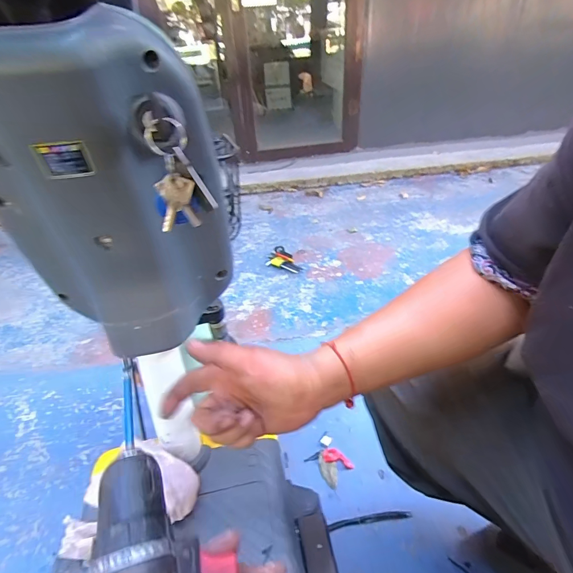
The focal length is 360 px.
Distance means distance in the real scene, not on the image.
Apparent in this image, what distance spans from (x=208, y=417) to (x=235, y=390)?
0.038 m

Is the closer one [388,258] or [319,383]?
[319,383]

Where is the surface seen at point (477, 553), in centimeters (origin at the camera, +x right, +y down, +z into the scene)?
(34.6, 48.5, 64.8)

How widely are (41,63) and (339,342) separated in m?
0.322

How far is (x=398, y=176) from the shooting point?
2179 millimetres

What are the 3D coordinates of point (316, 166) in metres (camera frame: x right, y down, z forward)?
(0.199, -0.785, 2.337)

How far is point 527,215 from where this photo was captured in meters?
0.328

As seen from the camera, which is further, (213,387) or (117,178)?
(213,387)

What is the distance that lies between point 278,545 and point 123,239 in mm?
361

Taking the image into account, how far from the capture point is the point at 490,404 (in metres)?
0.422

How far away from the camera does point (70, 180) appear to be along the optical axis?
263mm

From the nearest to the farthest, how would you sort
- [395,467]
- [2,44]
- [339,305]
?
1. [2,44]
2. [395,467]
3. [339,305]

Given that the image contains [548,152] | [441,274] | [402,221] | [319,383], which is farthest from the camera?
[548,152]

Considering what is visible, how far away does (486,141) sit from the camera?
2.423 metres

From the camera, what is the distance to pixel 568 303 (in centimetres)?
26.9

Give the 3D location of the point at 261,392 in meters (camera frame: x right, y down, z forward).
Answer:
(-0.023, 0.099, 0.334)

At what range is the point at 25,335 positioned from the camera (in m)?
1.179

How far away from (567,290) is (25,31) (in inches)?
15.70

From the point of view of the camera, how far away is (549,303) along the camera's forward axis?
286 mm

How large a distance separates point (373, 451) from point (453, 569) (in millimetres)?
241

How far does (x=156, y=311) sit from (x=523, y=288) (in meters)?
0.366

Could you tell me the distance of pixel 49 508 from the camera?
0.750 meters

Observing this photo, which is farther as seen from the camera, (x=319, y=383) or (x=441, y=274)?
(x=441, y=274)
